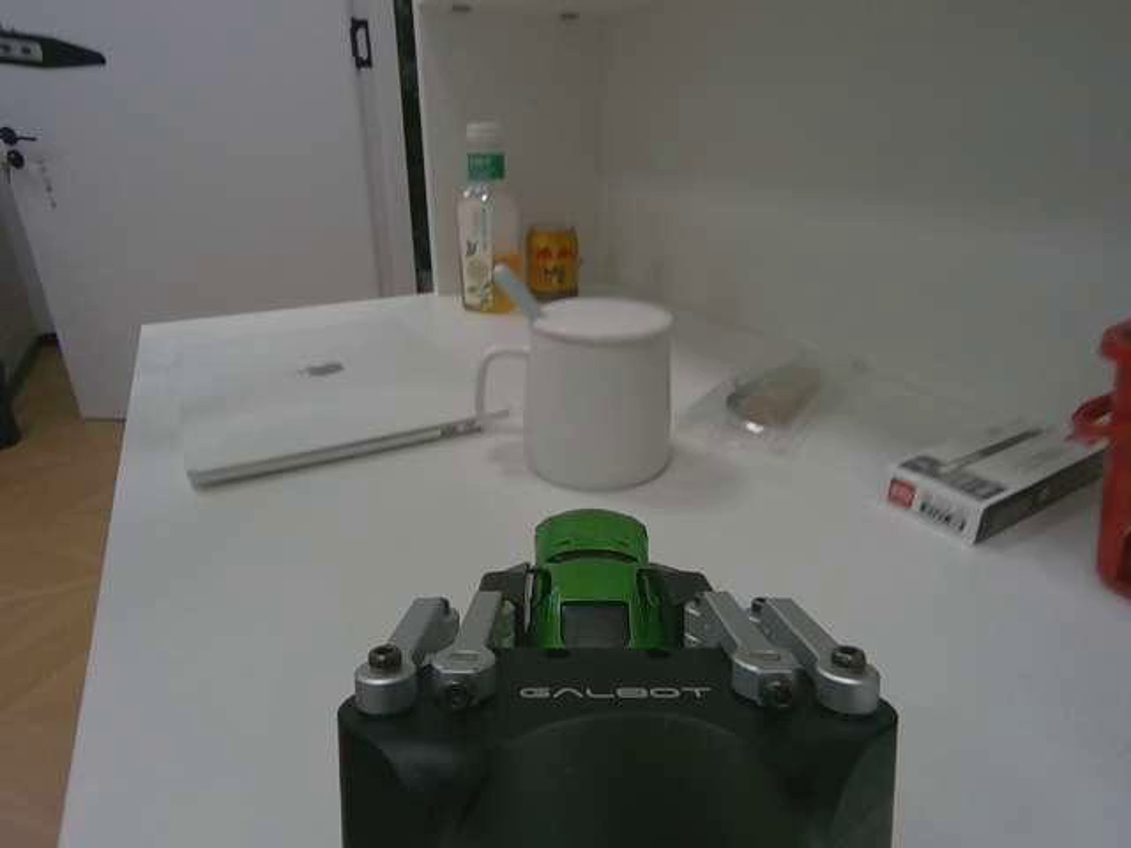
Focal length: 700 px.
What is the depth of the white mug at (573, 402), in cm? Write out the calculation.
Physical size ≈ 11.6 cm
Edge pixels: (573, 299), (573, 488)
Size in pixels = 488 − 299 = 189 px
Depth = focal length × physical size ÷ size in pixels = 700 × 11.6 ÷ 189 = 43.0 cm
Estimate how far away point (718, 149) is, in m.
0.726
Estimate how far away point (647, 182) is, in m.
0.851
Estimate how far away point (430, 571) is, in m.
0.337
